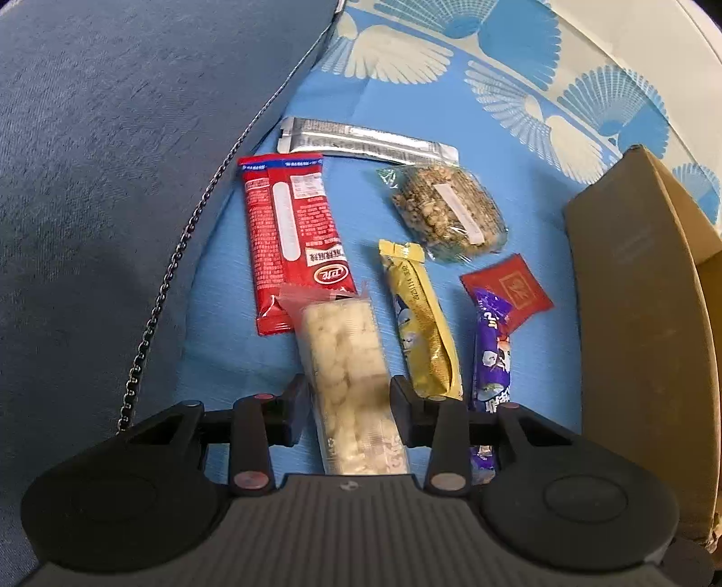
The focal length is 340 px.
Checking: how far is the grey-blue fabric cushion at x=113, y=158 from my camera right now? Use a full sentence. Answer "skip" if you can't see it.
The camera is separated from the grey-blue fabric cushion at x=113, y=158 by 0.086 m.

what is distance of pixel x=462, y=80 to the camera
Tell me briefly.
The picture puts pixel x=462, y=80 at a depth of 0.377 m.

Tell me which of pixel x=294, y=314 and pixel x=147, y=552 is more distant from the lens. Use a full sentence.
Between pixel x=294, y=314 and pixel x=147, y=552, the one lying at greater depth is pixel x=294, y=314.

